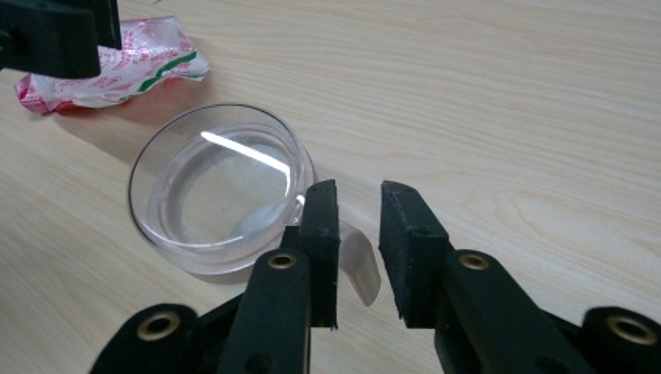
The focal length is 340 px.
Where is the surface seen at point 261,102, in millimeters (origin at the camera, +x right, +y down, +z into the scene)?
(-64, -79, 317)

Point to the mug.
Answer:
(222,187)

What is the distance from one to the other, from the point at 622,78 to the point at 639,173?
91mm

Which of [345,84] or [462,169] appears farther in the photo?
[345,84]

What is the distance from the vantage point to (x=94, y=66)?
0.12 m

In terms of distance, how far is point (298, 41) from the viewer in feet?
1.17

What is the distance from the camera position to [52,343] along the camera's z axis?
0.746ft

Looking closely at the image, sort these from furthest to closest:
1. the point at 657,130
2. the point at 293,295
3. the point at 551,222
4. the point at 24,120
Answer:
the point at 24,120 → the point at 657,130 → the point at 551,222 → the point at 293,295

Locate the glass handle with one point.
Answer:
[359, 270]

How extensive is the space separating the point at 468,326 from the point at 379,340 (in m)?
0.15

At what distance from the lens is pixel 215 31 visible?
0.39 m

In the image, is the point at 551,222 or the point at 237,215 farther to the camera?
the point at 237,215

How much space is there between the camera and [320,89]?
1.024 ft

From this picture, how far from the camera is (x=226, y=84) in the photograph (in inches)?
13.30

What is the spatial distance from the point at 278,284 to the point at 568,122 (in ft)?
0.91

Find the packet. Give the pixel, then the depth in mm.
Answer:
(117, 63), 330 mm

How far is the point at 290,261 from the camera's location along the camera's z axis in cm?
7.1

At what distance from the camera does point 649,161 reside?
227mm

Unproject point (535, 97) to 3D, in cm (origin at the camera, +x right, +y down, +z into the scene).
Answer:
(16.5, -7.2, 27.0)

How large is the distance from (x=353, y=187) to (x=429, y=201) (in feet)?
0.18
